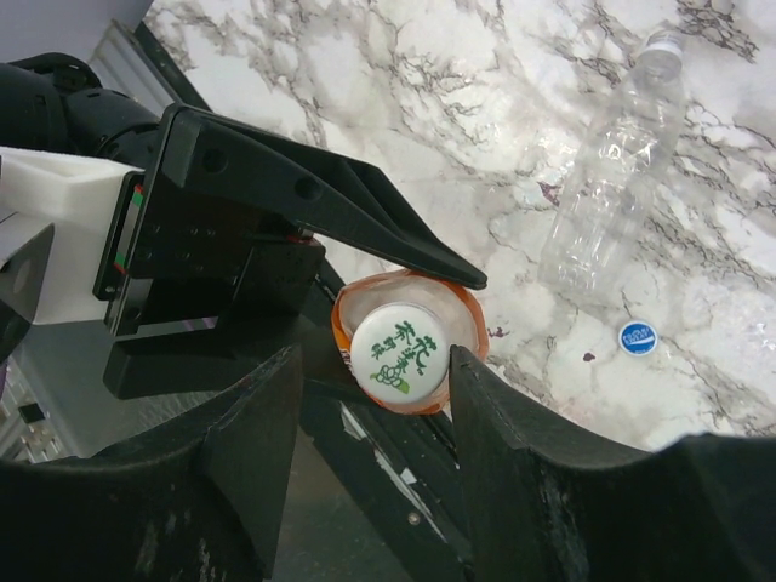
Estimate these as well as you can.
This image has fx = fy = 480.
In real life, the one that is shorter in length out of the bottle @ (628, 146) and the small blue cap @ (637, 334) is the small blue cap.
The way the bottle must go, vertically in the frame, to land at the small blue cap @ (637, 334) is down.
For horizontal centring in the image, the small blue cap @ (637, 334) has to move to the left.
